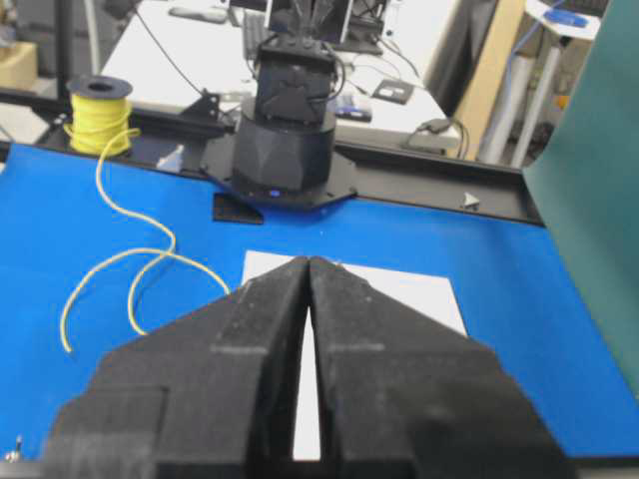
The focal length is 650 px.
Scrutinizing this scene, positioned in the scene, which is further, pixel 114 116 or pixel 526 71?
pixel 526 71

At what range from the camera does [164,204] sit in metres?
0.738

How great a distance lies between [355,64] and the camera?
57.04 inches

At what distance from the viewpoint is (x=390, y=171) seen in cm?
91.4

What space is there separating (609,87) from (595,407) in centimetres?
28.5

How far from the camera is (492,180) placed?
92.1 cm

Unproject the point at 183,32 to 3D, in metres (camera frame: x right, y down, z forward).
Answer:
(-0.288, -0.471, 1.413)

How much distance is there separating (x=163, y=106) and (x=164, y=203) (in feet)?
1.079

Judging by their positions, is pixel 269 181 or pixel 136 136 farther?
pixel 136 136

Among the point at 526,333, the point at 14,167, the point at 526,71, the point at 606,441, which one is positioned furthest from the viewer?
the point at 526,71

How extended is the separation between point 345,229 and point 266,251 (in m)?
0.116

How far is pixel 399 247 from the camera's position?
0.722m

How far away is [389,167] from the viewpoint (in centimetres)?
92.2

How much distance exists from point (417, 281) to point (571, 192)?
178mm

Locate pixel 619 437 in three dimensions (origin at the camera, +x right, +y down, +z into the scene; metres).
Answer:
(0.239, 0.149, 0.510)

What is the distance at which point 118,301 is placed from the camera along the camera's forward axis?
554 mm

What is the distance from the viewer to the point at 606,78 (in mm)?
591

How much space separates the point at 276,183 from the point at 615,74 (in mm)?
344

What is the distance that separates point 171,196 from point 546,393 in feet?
1.503

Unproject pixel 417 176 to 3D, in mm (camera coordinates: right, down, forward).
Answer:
(143, -102, 909)

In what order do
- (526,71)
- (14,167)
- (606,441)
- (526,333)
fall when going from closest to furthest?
1. (606,441)
2. (526,333)
3. (14,167)
4. (526,71)

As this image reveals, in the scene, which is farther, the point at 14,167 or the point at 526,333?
the point at 14,167

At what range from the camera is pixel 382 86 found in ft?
4.213
